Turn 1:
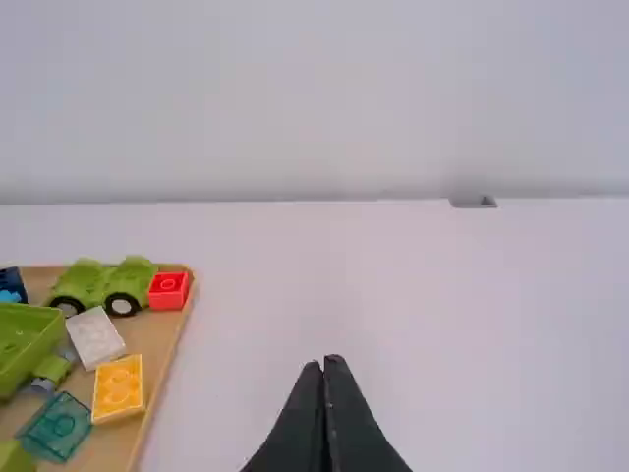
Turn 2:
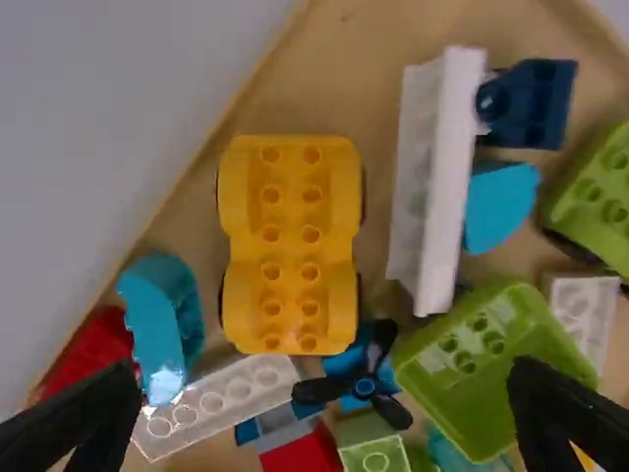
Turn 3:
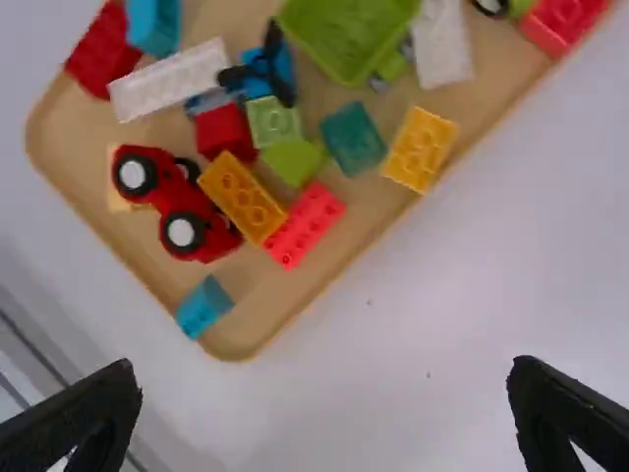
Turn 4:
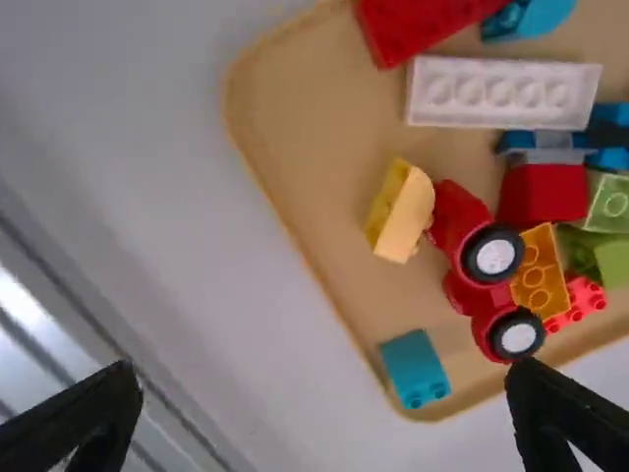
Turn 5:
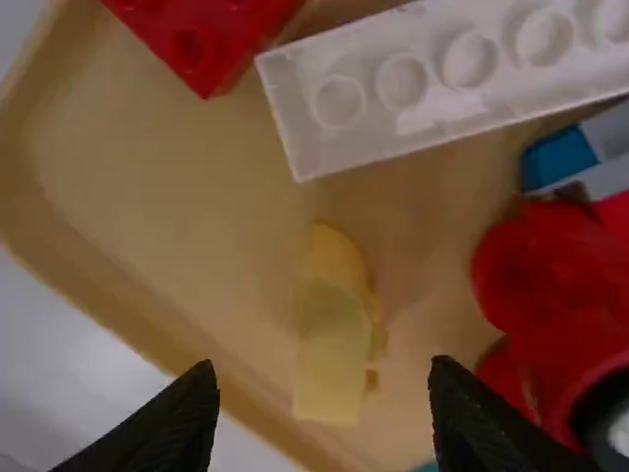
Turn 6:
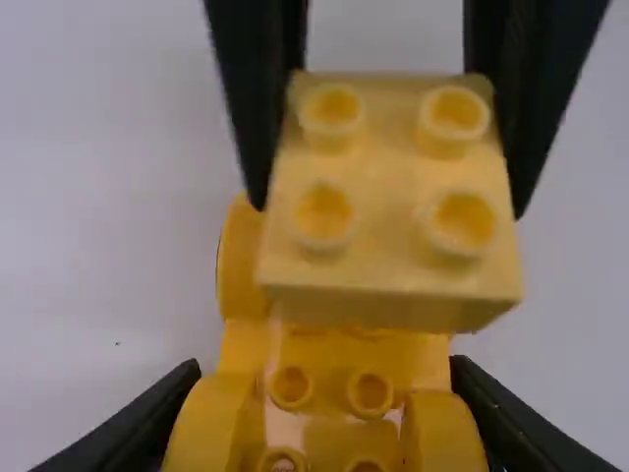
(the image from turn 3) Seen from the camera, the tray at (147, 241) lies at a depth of 312 mm.
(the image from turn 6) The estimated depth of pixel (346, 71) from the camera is 163 mm.
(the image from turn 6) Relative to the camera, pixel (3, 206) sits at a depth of 130 mm.
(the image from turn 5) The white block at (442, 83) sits 93 mm from the camera.
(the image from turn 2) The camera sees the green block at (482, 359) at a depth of 181 mm.
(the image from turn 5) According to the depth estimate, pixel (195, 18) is 86 mm from the camera.
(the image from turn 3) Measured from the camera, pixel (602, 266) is 255 mm away.
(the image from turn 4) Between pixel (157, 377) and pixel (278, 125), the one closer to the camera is pixel (278, 125).
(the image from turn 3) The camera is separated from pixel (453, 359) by 280 mm.
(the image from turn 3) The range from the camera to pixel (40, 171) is 315 mm.
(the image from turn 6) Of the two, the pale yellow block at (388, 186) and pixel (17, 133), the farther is pixel (17, 133).
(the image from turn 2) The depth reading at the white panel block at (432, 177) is 141 mm.
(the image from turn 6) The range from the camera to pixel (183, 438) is 62 mm.
